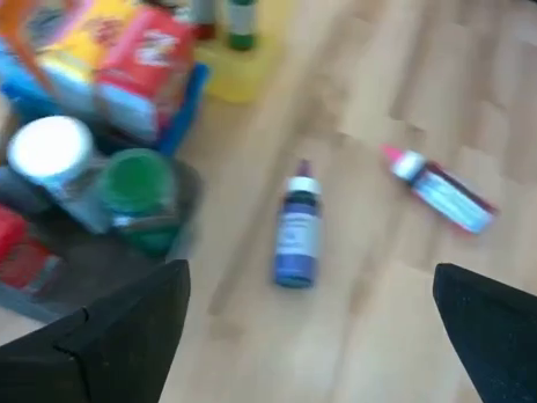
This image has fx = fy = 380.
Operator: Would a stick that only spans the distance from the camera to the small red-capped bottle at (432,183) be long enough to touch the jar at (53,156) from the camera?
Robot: Yes
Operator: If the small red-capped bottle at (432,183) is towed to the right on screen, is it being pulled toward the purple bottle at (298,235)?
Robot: No
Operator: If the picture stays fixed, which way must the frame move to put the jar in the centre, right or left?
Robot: Left
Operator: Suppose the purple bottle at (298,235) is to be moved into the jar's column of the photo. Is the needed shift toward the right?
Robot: No
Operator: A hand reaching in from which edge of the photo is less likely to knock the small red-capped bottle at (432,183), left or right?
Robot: Left
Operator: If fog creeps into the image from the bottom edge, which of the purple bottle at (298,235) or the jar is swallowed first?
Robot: The purple bottle
